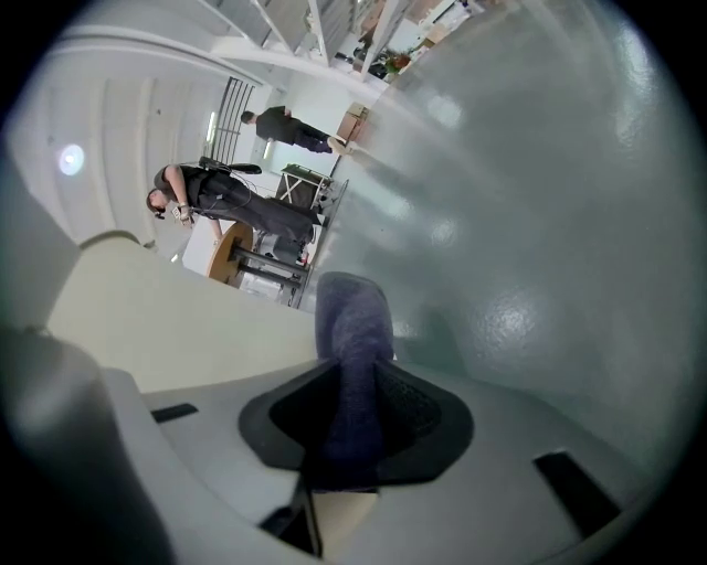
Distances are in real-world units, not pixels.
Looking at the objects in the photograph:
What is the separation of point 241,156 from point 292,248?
3897 millimetres

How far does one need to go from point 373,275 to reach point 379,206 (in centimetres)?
20.1

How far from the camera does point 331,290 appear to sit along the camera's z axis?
0.420 ft

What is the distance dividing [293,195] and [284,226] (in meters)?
1.425

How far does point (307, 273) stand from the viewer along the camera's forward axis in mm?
1523

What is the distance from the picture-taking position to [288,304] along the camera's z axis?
2707mm

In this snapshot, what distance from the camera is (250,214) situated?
1.063m

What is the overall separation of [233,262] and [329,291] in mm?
1702

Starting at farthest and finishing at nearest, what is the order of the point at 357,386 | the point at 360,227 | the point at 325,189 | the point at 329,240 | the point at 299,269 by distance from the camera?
the point at 325,189 → the point at 299,269 → the point at 329,240 → the point at 360,227 → the point at 357,386

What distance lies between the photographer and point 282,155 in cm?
425.4

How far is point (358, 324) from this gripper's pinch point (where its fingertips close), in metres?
0.023

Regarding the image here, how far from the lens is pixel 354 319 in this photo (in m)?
0.114

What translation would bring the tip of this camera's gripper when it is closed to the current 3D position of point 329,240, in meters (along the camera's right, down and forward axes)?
(-0.141, -0.273, 0.862)

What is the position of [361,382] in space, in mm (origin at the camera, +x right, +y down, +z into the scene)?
(5, 68, 97)

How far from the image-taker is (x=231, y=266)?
53.80 inches

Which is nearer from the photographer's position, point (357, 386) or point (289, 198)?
point (357, 386)

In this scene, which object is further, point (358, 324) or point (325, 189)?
point (325, 189)

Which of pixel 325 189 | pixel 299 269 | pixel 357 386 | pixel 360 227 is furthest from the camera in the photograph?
pixel 325 189

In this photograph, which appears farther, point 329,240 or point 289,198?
point 289,198

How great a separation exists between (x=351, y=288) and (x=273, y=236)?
7.239 ft

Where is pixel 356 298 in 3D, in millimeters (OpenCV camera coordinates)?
(1, 16, 122)

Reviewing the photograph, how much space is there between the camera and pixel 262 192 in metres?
2.833

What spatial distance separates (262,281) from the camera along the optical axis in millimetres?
2434

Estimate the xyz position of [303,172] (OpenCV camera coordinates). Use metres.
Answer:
(-0.836, -1.698, 2.386)
